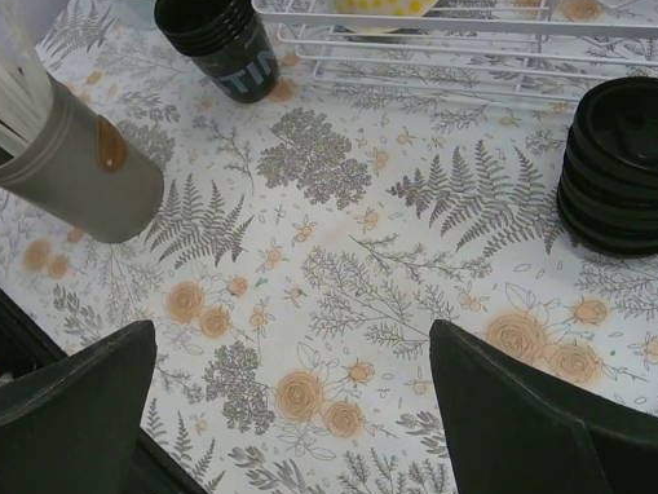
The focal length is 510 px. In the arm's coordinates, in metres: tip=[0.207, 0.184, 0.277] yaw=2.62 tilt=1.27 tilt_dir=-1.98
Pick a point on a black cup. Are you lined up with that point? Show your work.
Black cup: at (215, 30)
Spot straight below the gripper: (418, 417)
Error right in the picture ≈ -0.126 m
Error up in the picture ≈ 0.310 m
Picture right, in the arm's axes = (cos(yaw), sin(yaw)) = (cos(2.62), sin(2.62)) = (-0.867, 0.498)
Picture up, in the arm's axes = (-sin(yaw), cos(yaw)) = (-0.498, -0.867)
Move = error right · picture right + error up · picture up = -0.126 · (-0.867, 0.498) + 0.310 · (-0.498, -0.867) = (-0.045, -0.332) m
Goal = tip + move = (0.207, 0.184) + (-0.045, -0.332) = (0.162, -0.148) m
Distance to move = √((-0.045)² + (-0.332)²) = 0.335 m
Lined up (within 0.02 m)? 0.335 ≥ 0.02, so no
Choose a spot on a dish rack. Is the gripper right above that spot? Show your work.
Dish rack: at (537, 26)
Spot straight below the gripper: (418, 417)
Error right in the picture ≈ 0.118 m
Error up in the picture ≈ 0.255 m
Picture right, in the arm's axes = (cos(yaw), sin(yaw)) = (cos(2.62), sin(2.62)) = (-0.867, 0.498)
Picture up, in the arm's axes = (-sin(yaw), cos(yaw)) = (-0.498, -0.867)
Move = error right · picture right + error up · picture up = 0.118 · (-0.867, 0.498) + 0.255 · (-0.498, -0.867) = (-0.229, -0.162) m
Goal = tip + move = (0.207, 0.184) + (-0.229, -0.162) = (-0.022, 0.022) m
Distance to move = √((-0.229)² + (-0.162)²) = 0.281 m
Lined up (within 0.02 m)? 0.281 ≥ 0.02, so no
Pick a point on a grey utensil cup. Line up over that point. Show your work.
Grey utensil cup: at (80, 172)
Spot straight below the gripper: (418, 417)
Error right in the picture ≈ -0.257 m
Error up in the picture ≈ 0.203 m
Picture right, in the arm's axes = (cos(yaw), sin(yaw)) = (cos(2.62), sin(2.62)) = (-0.867, 0.498)
Picture up, in the arm's axes = (-sin(yaw), cos(yaw)) = (-0.498, -0.867)
Move = error right · picture right + error up · picture up = -0.257 · (-0.867, 0.498) + 0.203 · (-0.498, -0.867) = (0.122, -0.304) m
Goal = tip + move = (0.207, 0.184) + (0.122, -0.304) = (0.329, -0.120) m
Distance to move = √(0.122² + (-0.304)²) = 0.328 m
Already lined up (within 0.02 m)? 0.328 ≥ 0.02, so no
